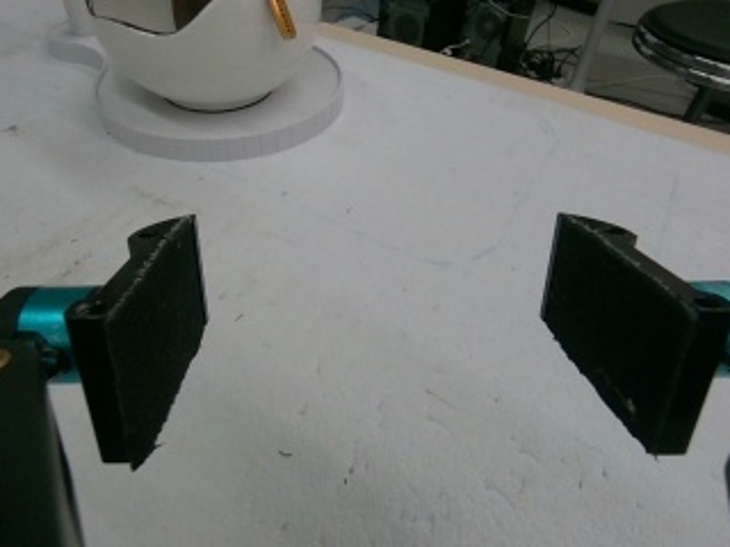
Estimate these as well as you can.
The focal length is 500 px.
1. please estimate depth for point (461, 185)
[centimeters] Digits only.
28.7
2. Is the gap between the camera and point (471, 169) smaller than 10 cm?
No.
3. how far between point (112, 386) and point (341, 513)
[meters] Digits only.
0.108
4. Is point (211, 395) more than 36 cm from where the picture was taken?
No.
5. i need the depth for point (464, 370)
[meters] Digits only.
0.197
